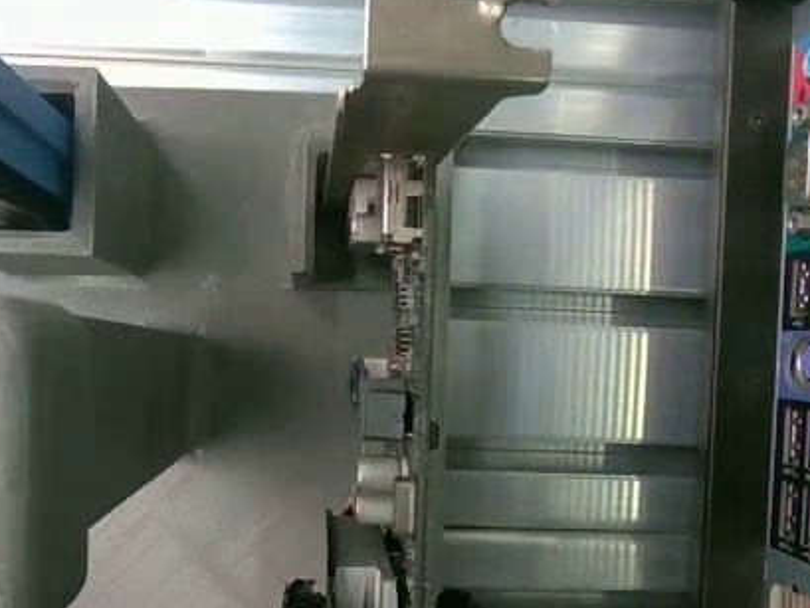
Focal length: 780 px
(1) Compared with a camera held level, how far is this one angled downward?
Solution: 81°
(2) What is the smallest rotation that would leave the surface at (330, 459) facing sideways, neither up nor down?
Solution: 90°
